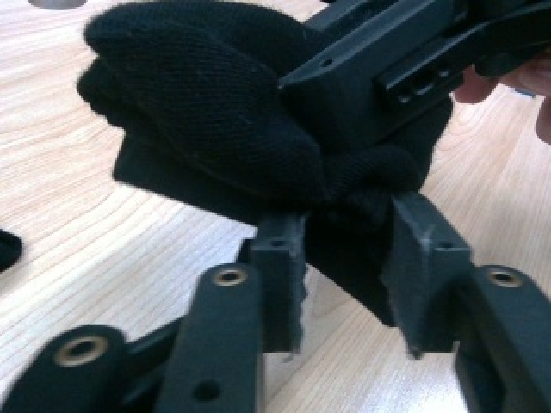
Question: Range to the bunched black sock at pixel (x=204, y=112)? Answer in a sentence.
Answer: The bunched black sock at pixel (x=204, y=112) appears at a camera distance of 0.075 m.

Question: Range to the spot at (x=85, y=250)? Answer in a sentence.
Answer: The spot at (x=85, y=250) appears at a camera distance of 0.189 m.

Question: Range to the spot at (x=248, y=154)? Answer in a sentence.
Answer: The spot at (x=248, y=154) appears at a camera distance of 0.078 m.

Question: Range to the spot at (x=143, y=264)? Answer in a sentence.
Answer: The spot at (x=143, y=264) appears at a camera distance of 0.186 m.

